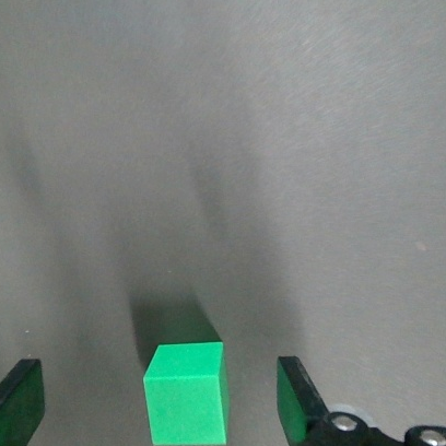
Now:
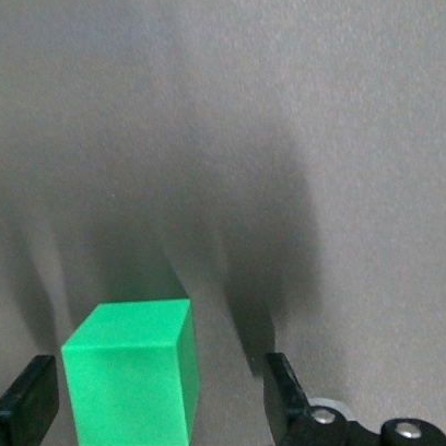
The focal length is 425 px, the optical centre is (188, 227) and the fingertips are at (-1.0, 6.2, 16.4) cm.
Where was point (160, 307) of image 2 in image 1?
[202, 348]
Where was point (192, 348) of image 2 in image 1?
[225, 376]
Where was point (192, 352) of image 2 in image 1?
[225, 379]
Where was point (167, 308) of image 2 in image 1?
[207, 349]
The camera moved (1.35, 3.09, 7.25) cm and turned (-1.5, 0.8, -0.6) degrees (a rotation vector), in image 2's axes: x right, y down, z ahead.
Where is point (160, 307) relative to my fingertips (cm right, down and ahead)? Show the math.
Match in image 1: (202, 348)
Lens distortion: small
Corrected for the turn = (202, 348) rotated by (1.5, -0.8, 0.6) degrees = (195, 336)
Parallax in x = 195 - 160 = 35 px
Pixels from centre = 195 - 188 = 7 px
Depth = (focal length × move right - pixels from centre × move ahead) / parallax = (425 × 1.35 - 7 × 7.25) / 35 = (573.75 - 50.75) / 35 = 523 / 35 = 14.9 cm
Right of the camera = (x - centre x) × depth / focal length = (160 - 188) × 14.9 / 425 = -1.0 cm
Down from the camera = (y - centre y) × depth / focal length = (307 - 227) × 14.9 / 425 = 2.8 cm
From the fingertips = (right, down, depth) - fingertips = (-1.0, 2.8, 14.9) - (-1.0, 6.2, 16.4) = (0.0, -3.4, -1.5) cm
Between the fingers? no
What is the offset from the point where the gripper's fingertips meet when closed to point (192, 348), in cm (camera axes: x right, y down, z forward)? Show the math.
Match in image 1: (225, 376)
Lens distortion: small
Corrected for the turn = (225, 376) rotated by (1.5, -0.8, 0.6) degrees = (217, 364)
Parallax in x = 217 - 192 = 25 px
Pixels from centre = 217 - 188 = 29 px
Depth = (focal length × move right - pixels from centre × move ahead) / parallax = (425 × 1.35 - 29 × 7.25) / 25 = (573.75 - 210.25) / 25 = 363.5 / 25 = 14.5 cm
Right of the camera = (x - centre x) × depth / focal length = (192 - 188) × 14.5 / 425 = 0.1 cm
Down from the camera = (y - centre y) × depth / focal length = (348 - 227) × 14.5 / 425 = 4.1 cm
From the fingertips = (right, down, depth) - fingertips = (0.1, 4.1, 14.5) - (-1.0, 6.2, 16.4) = (1.1, -2.1, -1.9) cm
Between the fingers? no
